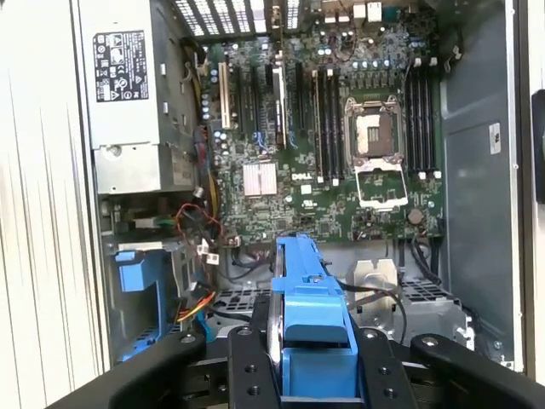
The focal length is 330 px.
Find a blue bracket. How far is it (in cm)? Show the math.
Location: (320, 347)
Endpoints: (284, 320), (348, 313)
Apparent size = sqrt((348 - 284)^2 + (320 - 313)^2) = 64 px
True size: about 1.8 cm
Depth = focal length * true size / apparent size = 330 * 1.8 / 64 = 9.3 cm
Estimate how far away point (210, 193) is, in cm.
40.1
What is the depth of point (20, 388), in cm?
50.6
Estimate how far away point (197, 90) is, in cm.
44.6
